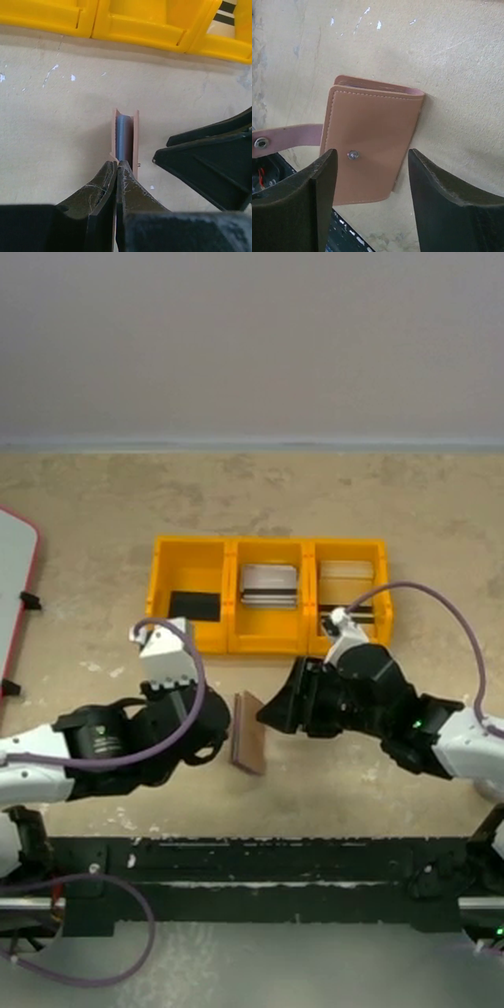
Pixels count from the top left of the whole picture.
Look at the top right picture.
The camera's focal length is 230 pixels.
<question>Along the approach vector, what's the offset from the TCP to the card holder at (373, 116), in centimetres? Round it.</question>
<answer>3 centimetres.</answer>
